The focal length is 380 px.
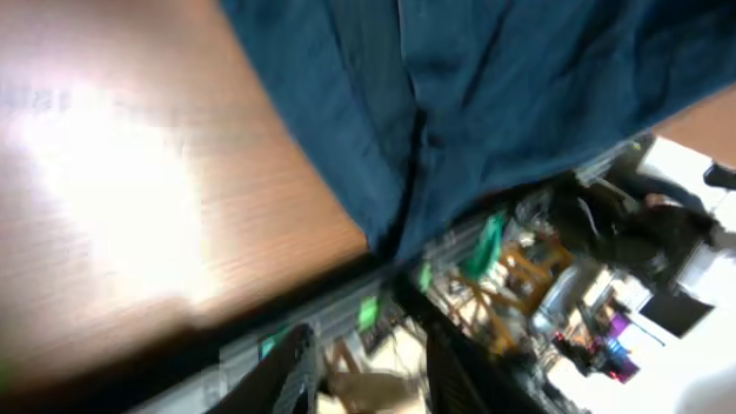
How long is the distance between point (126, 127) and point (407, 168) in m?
0.168

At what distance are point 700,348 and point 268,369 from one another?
3.027 m

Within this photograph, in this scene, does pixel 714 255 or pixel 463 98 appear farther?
pixel 714 255

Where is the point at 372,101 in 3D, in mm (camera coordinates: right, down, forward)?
(2, -56, 202)

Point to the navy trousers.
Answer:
[488,89]

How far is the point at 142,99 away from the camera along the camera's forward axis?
0.429 ft

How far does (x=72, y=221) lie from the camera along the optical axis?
13.8 cm

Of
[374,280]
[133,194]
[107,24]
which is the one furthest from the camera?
[374,280]

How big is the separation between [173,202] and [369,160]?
109 mm

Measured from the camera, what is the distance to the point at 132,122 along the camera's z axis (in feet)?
0.435

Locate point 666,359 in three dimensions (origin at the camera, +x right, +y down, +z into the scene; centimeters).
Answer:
(184.0, 94.0, 230.6)

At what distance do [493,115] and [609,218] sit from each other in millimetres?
209

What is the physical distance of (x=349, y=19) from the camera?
0.166 meters

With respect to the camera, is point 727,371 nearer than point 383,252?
No

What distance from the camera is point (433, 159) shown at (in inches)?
10.45

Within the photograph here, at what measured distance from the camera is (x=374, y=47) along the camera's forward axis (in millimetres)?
184

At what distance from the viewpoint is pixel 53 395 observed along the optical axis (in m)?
0.175

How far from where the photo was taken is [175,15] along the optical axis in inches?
4.86
